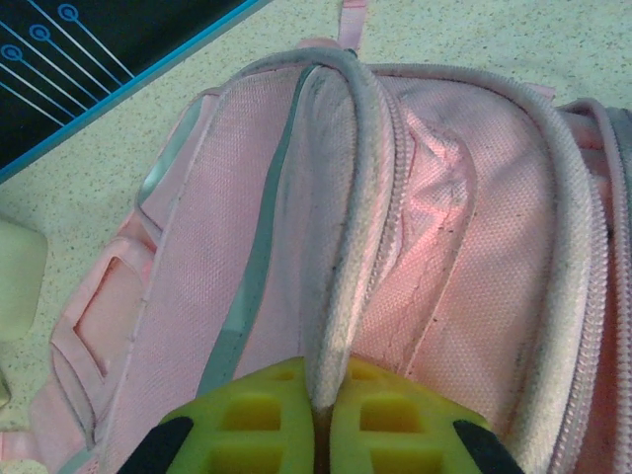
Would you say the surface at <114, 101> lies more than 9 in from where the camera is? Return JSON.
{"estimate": true}
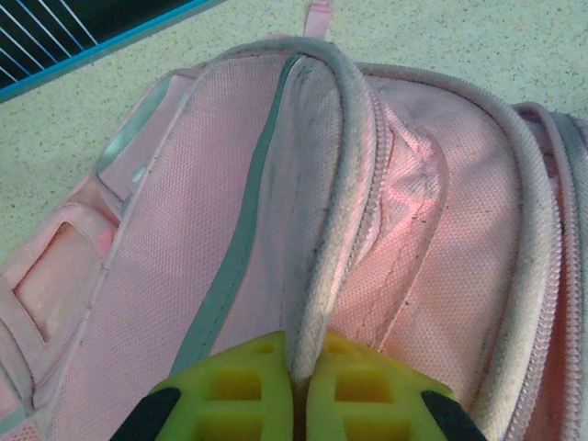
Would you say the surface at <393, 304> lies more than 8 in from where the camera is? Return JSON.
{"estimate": false}
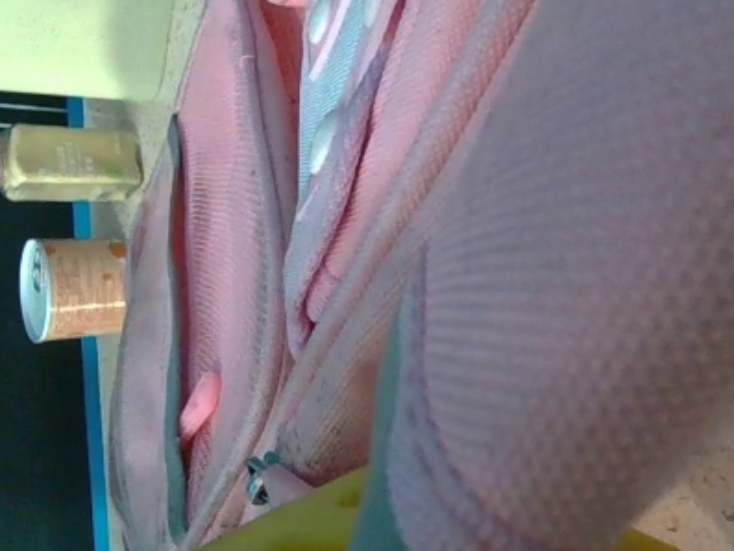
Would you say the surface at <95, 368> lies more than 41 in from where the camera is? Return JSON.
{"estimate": false}
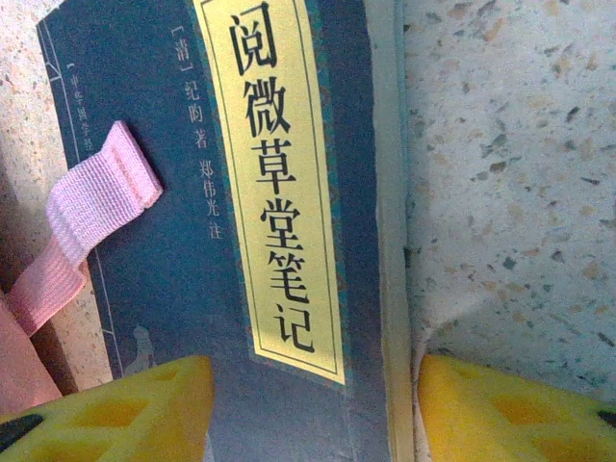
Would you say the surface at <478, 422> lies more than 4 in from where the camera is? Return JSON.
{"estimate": false}
